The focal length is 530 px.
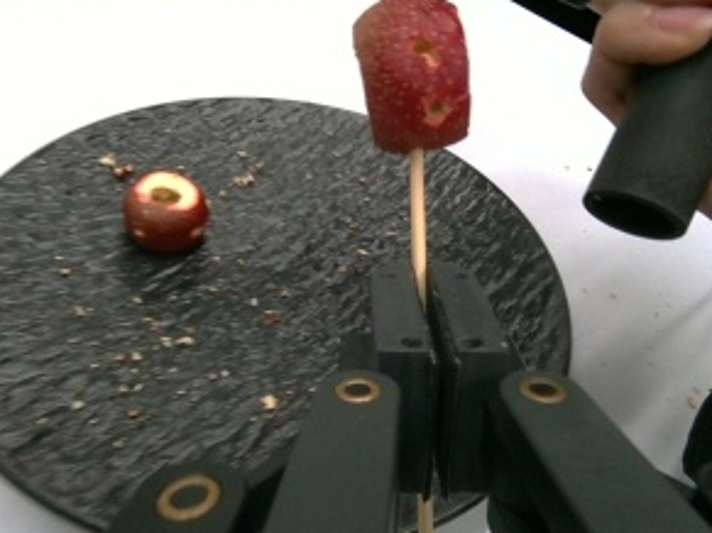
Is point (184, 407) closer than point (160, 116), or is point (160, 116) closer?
point (184, 407)

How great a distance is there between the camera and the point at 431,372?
7.8 cm

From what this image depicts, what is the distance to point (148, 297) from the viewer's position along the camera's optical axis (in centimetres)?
18.0

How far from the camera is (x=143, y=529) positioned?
5.2 cm

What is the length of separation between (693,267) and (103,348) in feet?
0.864

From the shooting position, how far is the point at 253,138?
0.248 m

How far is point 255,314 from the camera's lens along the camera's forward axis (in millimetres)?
184

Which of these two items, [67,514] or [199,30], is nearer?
[67,514]

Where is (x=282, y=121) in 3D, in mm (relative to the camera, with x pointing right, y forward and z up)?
(-35, 257, 70)

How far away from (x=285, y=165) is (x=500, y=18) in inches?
13.21

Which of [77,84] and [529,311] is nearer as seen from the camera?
[529,311]

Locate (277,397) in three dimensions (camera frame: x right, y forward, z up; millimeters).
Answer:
(-24, 161, -40)

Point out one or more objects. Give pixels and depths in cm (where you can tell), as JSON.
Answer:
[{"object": "black plate", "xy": [3, 387], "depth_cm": 13.9}, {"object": "thin wooden skewer", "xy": [414, 216]}]

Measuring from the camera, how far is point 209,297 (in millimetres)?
186

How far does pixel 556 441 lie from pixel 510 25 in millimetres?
483

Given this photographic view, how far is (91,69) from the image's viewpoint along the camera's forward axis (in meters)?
0.298

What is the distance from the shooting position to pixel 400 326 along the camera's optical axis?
0.276 ft

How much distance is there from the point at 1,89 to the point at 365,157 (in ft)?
0.615
